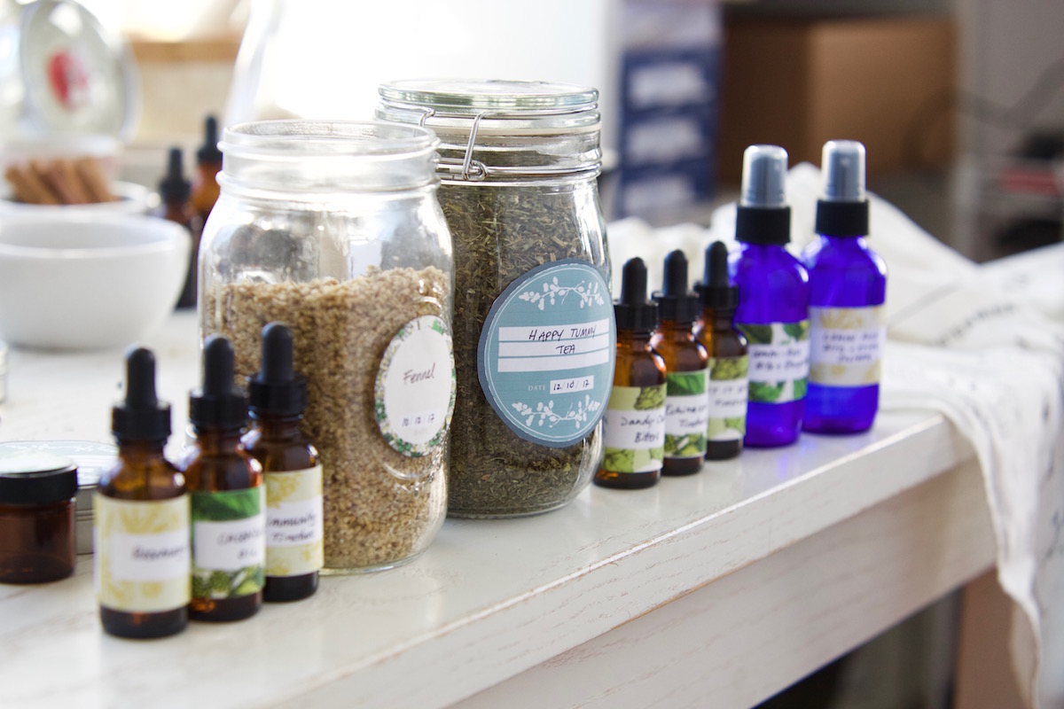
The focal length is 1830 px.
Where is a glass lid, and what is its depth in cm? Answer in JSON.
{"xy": [490, 96], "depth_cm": 76.3}
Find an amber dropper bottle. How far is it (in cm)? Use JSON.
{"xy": [143, 502], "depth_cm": 65.7}
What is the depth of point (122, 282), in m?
1.080
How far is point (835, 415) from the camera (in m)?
0.942
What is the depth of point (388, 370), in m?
0.711
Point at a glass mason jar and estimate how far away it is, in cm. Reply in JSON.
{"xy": [346, 315], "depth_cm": 70.1}
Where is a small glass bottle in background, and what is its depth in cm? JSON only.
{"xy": [770, 301], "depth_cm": 89.5}
